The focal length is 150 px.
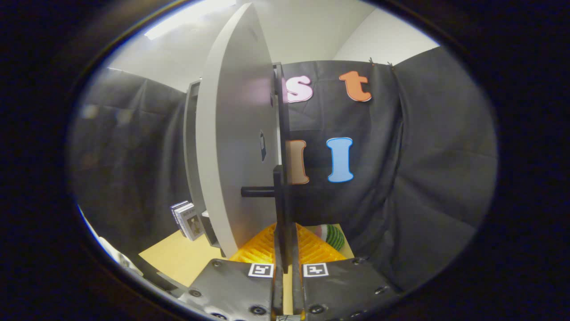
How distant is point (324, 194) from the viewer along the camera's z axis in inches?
36.51

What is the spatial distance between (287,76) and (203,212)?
1.019 m

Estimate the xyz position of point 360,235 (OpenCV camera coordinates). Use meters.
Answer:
(0.577, 0.639, 0.947)

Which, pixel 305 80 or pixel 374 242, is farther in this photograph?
pixel 374 242

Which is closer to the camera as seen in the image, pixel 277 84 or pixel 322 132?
pixel 277 84

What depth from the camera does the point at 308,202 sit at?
3.163ft

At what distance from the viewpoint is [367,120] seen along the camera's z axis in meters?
0.761

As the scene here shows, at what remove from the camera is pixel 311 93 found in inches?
31.66

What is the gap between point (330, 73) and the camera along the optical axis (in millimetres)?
737

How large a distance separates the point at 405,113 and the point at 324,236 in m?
0.965

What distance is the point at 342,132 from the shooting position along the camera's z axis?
0.817 m

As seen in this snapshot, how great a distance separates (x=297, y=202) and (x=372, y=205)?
0.540m

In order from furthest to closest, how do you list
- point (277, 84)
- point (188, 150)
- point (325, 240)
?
point (325, 240) → point (188, 150) → point (277, 84)

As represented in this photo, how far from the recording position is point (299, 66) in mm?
768

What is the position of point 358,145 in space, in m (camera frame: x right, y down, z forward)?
(0.423, -0.145, 0.811)

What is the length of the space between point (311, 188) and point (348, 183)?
9.67 inches

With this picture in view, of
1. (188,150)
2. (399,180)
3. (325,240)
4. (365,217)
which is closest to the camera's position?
(188,150)

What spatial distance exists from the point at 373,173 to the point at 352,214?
1.222 feet

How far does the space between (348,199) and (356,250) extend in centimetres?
65.1

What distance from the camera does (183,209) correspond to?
0.654 metres

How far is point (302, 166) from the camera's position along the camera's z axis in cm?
90.2

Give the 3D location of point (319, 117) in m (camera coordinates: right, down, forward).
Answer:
(0.190, -0.340, 0.828)

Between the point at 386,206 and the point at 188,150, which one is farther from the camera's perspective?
the point at 386,206
